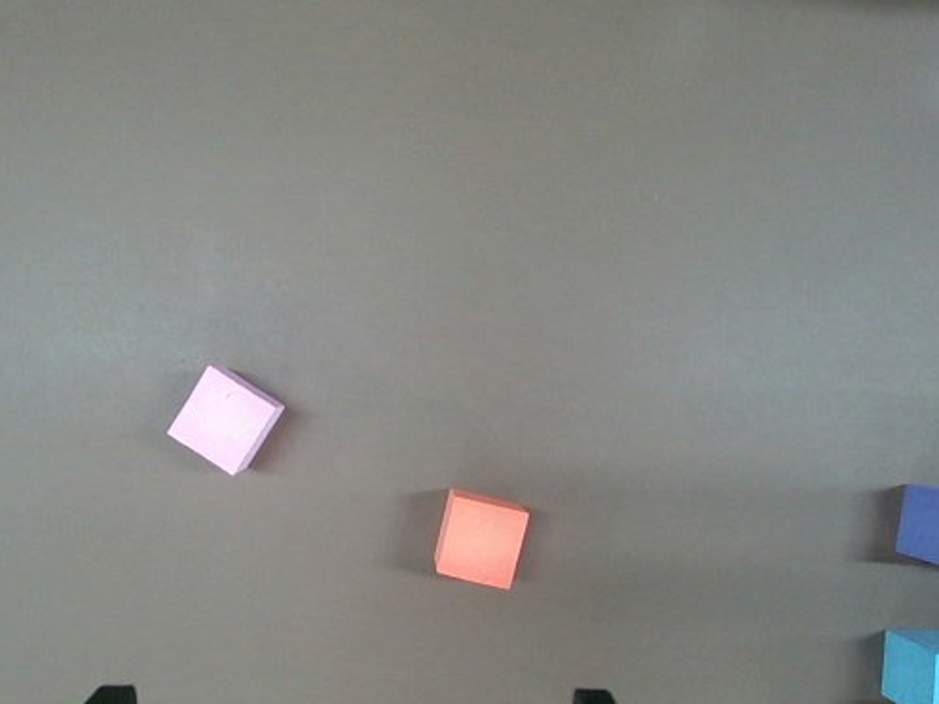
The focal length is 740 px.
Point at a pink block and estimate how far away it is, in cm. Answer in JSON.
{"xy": [224, 422], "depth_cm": 56.3}
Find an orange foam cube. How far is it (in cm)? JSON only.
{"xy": [480, 539], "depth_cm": 57.0}
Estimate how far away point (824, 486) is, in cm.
63.1
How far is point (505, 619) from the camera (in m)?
0.64
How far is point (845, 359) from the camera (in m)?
0.62
